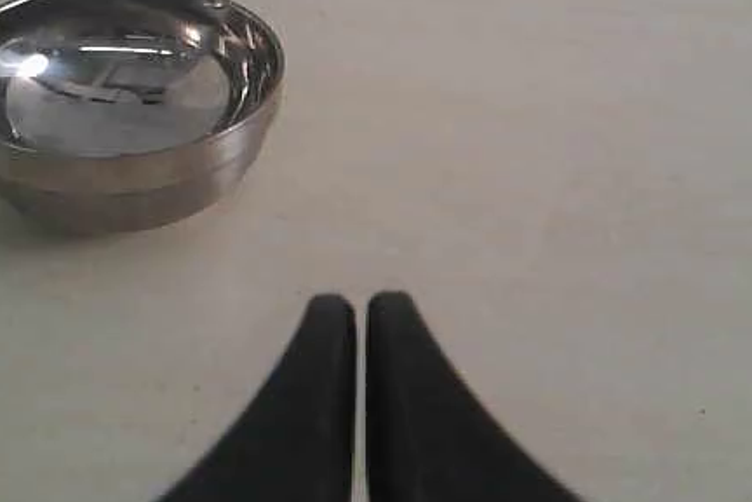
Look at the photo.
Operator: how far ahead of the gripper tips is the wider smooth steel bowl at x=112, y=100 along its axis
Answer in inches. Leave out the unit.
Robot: 12.0
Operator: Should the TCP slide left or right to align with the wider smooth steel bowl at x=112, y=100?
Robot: left
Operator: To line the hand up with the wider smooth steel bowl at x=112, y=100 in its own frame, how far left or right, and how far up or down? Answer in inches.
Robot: left: 4.8, down: 2.6
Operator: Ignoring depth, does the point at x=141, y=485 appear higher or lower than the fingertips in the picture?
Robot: lower
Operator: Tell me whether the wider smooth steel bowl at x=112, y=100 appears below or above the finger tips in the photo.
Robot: above
